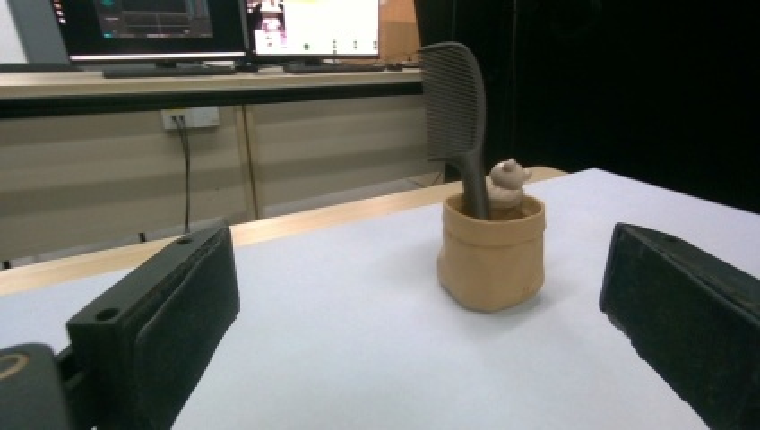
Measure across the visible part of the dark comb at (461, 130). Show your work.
Real size ≈ 4.8 cm
Edge pixels: (426, 133), (485, 128)
Size in pixels = √((485 − 426)² + (133 − 128)²) = 59 px
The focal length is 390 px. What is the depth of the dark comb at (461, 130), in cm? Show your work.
Distance from the camera = focal length × real size / size in pixels = 390 × 4.8 / 59 = 31.7 cm
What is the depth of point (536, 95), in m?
1.40
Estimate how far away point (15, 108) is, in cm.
103.4
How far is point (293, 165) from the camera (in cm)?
155.5
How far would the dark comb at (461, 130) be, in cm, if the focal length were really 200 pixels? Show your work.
Distance from the camera = focal length × real size / size in pixels = 200 × 4.8 / 59 = 16.3 cm
